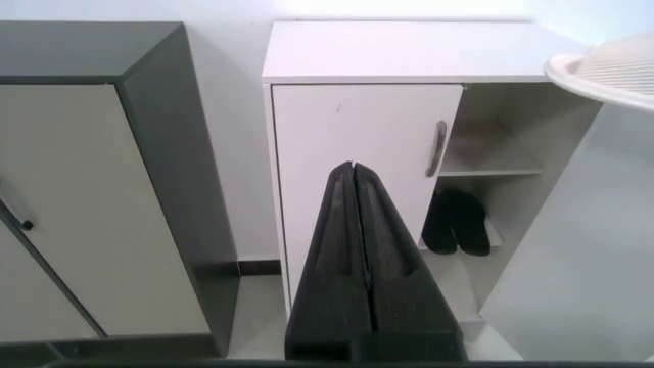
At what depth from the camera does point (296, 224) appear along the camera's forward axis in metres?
0.574

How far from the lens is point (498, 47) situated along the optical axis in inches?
20.34

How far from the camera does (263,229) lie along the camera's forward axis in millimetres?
953

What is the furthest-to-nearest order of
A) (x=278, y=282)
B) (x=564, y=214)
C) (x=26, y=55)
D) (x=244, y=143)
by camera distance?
1. (x=278, y=282)
2. (x=244, y=143)
3. (x=564, y=214)
4. (x=26, y=55)

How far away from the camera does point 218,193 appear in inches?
32.41

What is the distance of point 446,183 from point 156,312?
743 mm

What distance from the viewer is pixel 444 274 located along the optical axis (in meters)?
0.904

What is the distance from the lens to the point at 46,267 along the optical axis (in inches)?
23.62

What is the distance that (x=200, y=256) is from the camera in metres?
0.700

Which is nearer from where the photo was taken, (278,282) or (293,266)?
(293,266)

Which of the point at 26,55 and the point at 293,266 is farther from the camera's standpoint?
the point at 293,266

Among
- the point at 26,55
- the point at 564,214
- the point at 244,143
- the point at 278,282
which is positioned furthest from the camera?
the point at 278,282

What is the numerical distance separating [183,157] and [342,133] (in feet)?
1.040

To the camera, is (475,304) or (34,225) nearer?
(34,225)

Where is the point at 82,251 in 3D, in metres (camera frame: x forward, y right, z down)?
(0.583, -0.430, 0.109)

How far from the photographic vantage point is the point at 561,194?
0.576 metres

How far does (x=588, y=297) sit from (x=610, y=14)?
540mm

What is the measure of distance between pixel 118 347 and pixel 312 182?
2.259 feet

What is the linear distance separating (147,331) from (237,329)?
24.3 cm

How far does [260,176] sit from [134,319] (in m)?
0.419

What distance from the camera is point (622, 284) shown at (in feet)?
1.793

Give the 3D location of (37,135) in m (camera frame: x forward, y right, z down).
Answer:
(0.438, -0.383, -0.072)

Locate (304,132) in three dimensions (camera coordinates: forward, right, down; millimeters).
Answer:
(460, -32, -79)
